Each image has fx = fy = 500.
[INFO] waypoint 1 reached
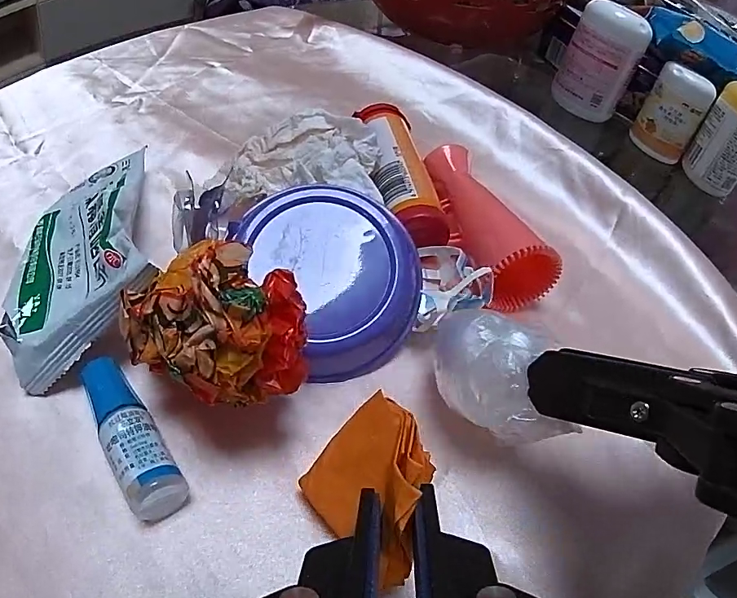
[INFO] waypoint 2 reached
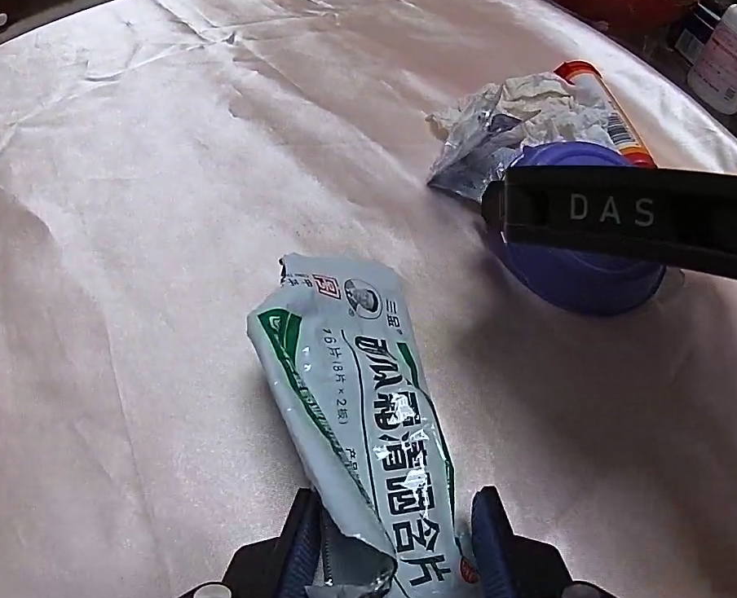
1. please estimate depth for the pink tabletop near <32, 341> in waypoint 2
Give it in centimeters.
~14.2 cm
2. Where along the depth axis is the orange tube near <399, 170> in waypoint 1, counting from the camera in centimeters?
~22.5 cm
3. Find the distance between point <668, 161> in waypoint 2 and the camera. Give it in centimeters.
~26.3 cm
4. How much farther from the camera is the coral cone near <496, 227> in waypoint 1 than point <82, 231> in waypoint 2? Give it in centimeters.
3.2 cm
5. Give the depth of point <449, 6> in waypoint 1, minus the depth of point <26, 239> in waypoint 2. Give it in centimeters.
22.0 cm
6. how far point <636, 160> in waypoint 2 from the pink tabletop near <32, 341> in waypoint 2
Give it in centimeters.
~26.1 cm
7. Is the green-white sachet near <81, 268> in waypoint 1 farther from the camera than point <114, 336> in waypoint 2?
yep
